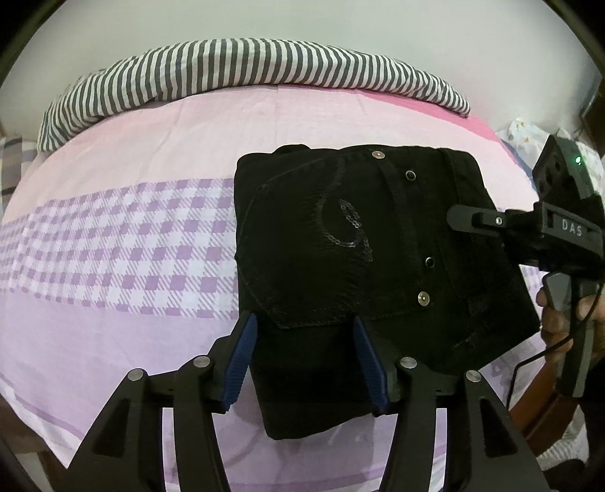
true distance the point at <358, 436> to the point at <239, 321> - 11.6 centimeters.
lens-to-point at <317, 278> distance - 12.7 centimeters.
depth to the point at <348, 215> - 14.0 centimeters.
